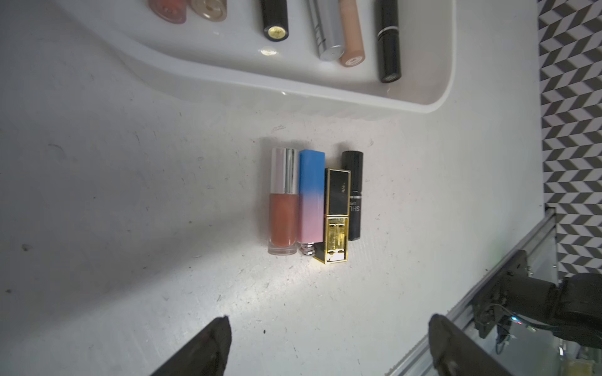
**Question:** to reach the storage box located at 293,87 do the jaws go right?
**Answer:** no

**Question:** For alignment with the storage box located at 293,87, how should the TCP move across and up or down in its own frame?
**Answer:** left by 0.6 in, up by 3.5 in

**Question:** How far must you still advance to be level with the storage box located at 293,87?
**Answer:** 2.7 in

